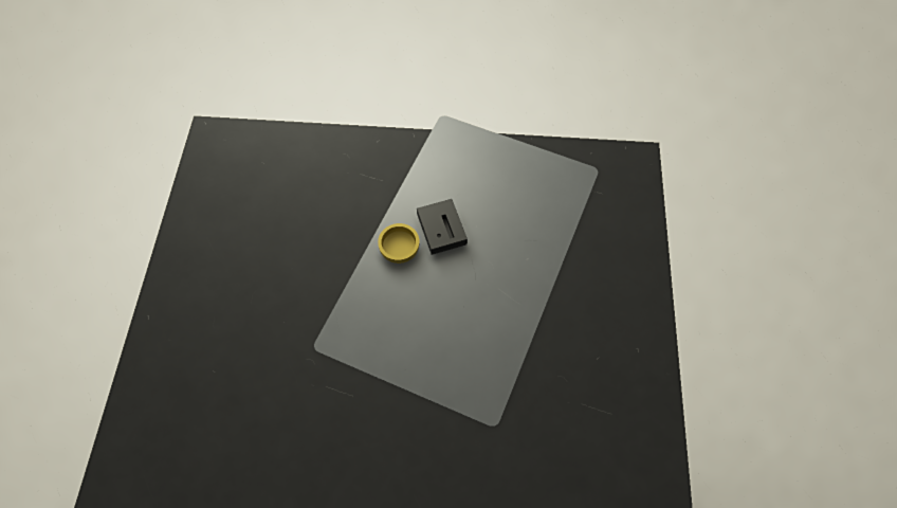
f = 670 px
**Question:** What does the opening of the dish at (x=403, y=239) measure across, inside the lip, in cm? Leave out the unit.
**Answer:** 4.9

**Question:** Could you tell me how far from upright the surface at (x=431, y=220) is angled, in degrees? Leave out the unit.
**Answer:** 90

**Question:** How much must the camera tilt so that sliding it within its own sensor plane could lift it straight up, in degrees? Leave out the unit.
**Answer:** 63

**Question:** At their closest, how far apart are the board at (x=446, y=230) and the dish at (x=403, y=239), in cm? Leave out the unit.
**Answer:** 1.0

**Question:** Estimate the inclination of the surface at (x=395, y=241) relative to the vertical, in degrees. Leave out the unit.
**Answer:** 90

